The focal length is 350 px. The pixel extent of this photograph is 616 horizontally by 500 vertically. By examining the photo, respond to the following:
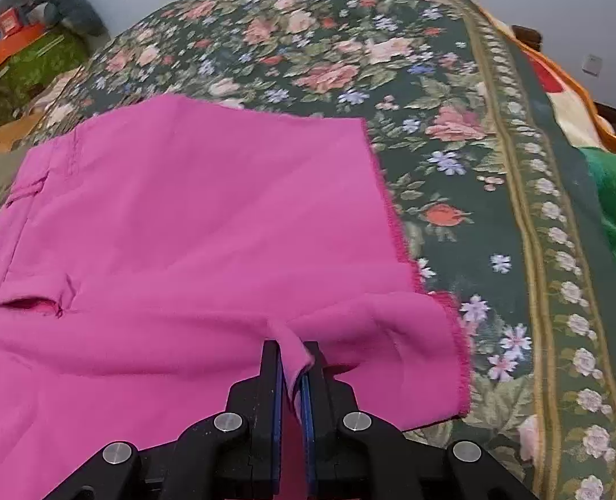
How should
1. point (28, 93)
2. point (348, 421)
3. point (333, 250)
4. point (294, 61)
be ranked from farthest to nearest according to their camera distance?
point (28, 93), point (294, 61), point (333, 250), point (348, 421)

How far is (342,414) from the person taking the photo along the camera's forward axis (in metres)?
0.080

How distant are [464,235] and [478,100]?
0.162 m

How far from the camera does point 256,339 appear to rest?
129 mm

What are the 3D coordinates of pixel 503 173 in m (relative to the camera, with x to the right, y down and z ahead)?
(0.121, -0.048, 0.191)

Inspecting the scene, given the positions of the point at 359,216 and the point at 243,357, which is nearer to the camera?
the point at 243,357

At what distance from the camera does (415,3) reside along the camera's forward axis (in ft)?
1.174

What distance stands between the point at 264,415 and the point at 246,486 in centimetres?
2.1

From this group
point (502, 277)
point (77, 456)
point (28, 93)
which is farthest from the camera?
point (28, 93)

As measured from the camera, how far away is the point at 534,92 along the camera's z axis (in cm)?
24.1

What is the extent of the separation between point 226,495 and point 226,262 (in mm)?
125

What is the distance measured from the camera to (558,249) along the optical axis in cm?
14.6

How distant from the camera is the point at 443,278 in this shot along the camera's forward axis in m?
0.155

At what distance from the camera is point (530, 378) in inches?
4.29

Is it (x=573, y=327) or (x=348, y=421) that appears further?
(x=573, y=327)

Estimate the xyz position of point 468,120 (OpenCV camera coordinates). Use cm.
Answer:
(12.8, -10.3, 24.6)

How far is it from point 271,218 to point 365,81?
0.667 feet

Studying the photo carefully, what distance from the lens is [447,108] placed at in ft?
0.854

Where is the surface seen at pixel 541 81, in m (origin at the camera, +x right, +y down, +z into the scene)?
(0.219, -0.159, 0.248)

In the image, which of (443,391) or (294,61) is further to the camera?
(294,61)

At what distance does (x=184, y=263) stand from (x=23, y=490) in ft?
0.476

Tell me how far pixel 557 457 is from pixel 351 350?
8.7 cm

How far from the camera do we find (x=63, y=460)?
103 mm
